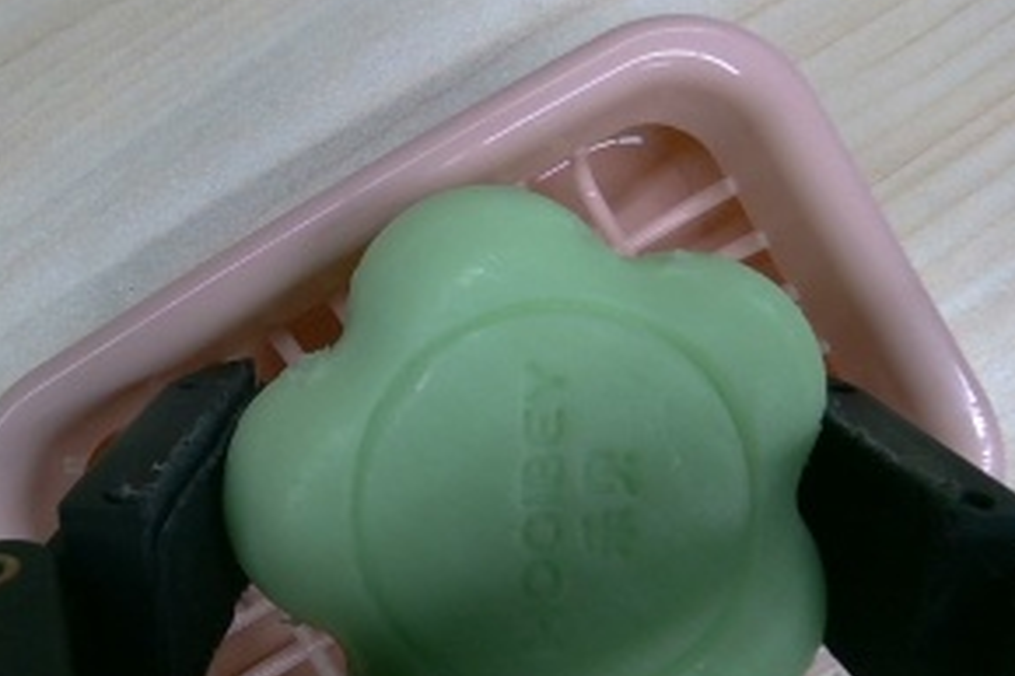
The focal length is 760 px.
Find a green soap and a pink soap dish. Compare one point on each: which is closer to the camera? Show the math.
Green soap: at (512, 471), depth ≈ 7.0 cm
Pink soap dish: at (750, 194), depth ≈ 10.5 cm
Compare the depths: 7.0 < 10.5
Answer: green soap
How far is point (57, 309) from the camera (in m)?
0.123
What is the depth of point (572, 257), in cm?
7.1
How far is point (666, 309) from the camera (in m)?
0.071
